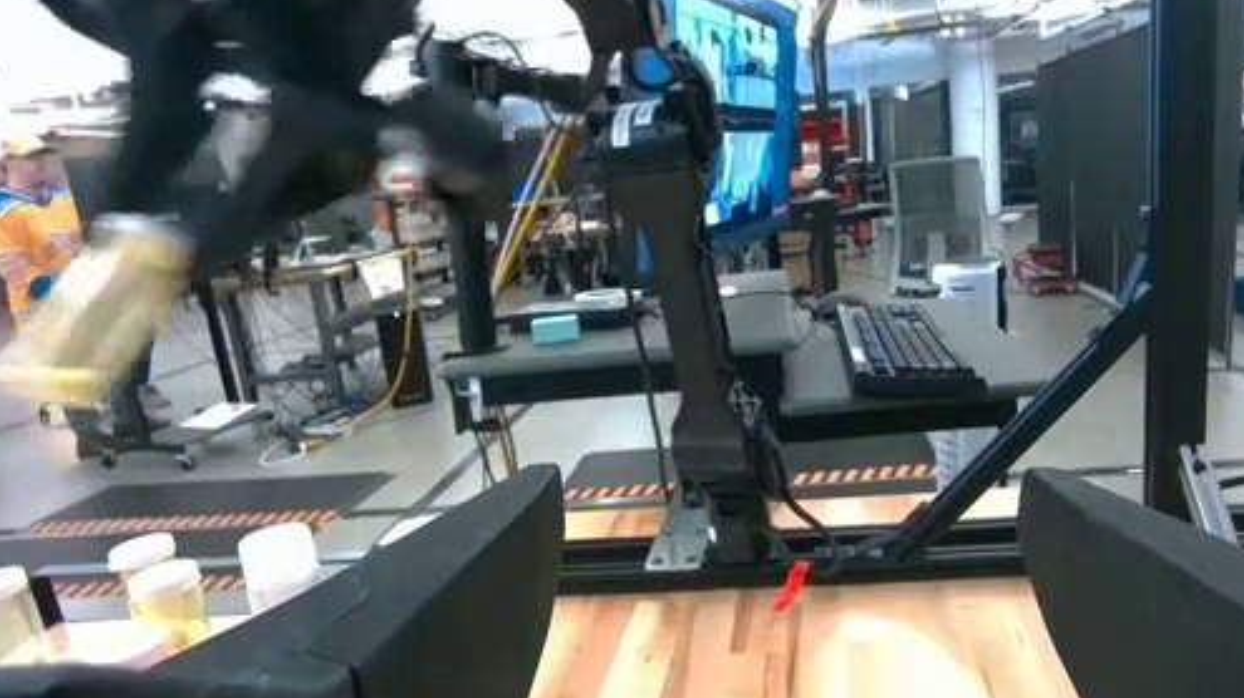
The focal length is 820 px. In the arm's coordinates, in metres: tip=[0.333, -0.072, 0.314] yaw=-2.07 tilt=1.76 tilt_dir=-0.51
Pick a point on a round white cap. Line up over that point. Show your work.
Round white cap: pixel (169, 576)
Spot straight below the gripper: below the image
Gap right in the image: about -0.261 m
Gap up in the image: about 0.234 m
Image right, in the arm's axes = (cos(yaw), sin(yaw)) = (cos(-2.07), sin(-2.07)) = (-0.479, -0.878)
Image up, in the arm's axes = (-sin(yaw), cos(yaw)) = (0.878, -0.479)
Move = gap right * image right + gap up * image up = -0.261 * (-0.479, -0.878) + 0.234 * (0.878, -0.479) = (0.330, 0.117) m
Target = tip + move = (0.333, -0.072) + (0.330, 0.117) = (0.663, 0.045) m
Distance to move = sqrt(0.330^2 + 0.117^2) = 0.350 m
Lined up already (within 0.02 m)? 0.350 >= 0.02, so no
